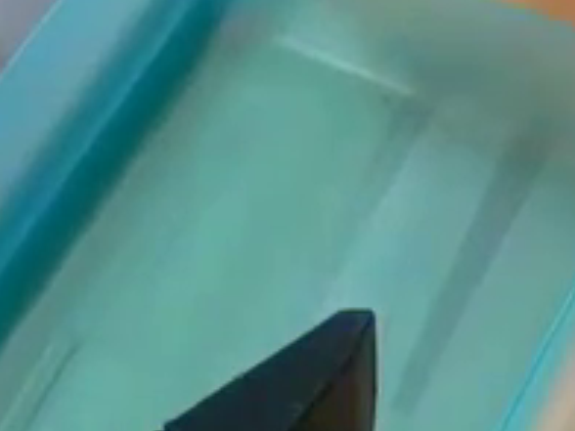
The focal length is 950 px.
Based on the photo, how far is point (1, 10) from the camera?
5.328 feet

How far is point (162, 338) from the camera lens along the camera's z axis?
1.074 ft

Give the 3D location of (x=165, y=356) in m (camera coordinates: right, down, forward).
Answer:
(-0.038, 0.046, 0.324)

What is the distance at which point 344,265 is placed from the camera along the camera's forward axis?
1.043ft

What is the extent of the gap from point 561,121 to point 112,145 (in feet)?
0.512

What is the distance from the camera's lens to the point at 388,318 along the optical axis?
0.306 meters

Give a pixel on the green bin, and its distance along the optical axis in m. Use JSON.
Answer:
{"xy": [274, 171], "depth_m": 0.340}

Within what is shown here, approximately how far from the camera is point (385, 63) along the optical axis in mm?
338

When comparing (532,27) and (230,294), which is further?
(230,294)

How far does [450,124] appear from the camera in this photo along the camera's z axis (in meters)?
0.326

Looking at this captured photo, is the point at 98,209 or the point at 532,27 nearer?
the point at 532,27

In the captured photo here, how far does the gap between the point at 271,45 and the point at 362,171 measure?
65 millimetres

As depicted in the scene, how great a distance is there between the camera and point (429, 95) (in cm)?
33.1

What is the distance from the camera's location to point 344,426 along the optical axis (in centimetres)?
9.1

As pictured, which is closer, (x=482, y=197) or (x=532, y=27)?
(x=532, y=27)

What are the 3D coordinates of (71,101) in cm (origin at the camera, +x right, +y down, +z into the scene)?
(-6.7, -3.7, 32.8)

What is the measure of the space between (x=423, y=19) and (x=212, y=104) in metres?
0.093

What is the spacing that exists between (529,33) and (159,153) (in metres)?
0.145
